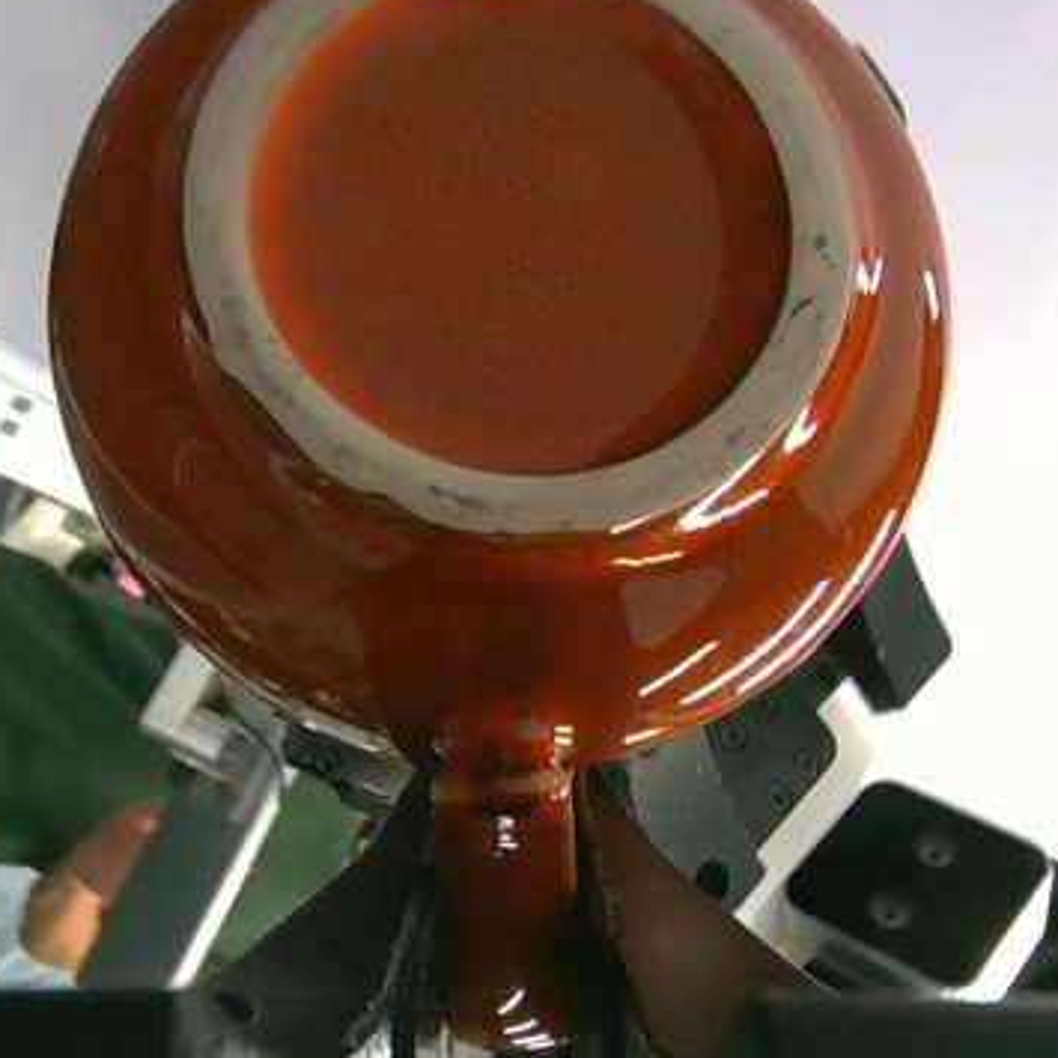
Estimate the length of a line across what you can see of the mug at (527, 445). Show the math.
Real size ≈ 9.3 cm
Opposite edges: (81, 151), (820, 639)
Size in pixels = √((820 − 81)² + (639 − 151)²) = 886 px
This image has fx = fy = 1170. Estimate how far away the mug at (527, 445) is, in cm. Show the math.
Depth = focal length × real size / size in pixels = 1170 × 9.3 / 886 = 12.3 cm
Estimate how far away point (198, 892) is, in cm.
92.1
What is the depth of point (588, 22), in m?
0.116
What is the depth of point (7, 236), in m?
0.707
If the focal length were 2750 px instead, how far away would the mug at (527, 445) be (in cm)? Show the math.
Depth = focal length × real size / size in pixels = 2750 × 9.3 / 886 = 28.9 cm
